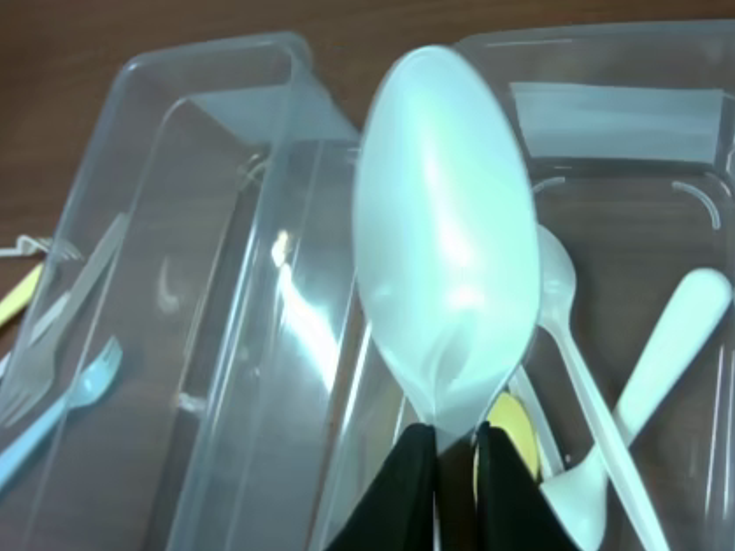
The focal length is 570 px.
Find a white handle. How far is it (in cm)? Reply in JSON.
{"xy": [702, 295], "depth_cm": 25.1}
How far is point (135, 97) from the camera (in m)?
0.317
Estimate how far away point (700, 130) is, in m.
0.250
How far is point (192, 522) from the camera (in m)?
0.318
